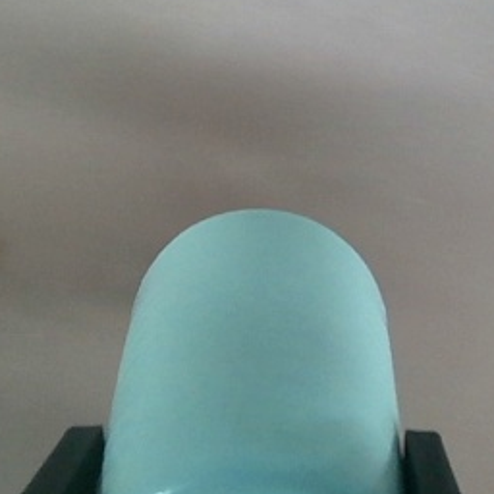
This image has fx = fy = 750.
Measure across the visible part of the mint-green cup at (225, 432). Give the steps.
True span ≈ 5.6 cm
Edge pixels: (109, 432), (396, 432)
Apparent span = 396 - 109 = 287 px
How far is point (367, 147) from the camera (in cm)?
37.8
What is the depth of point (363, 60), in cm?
36.6
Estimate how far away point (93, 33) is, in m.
0.359
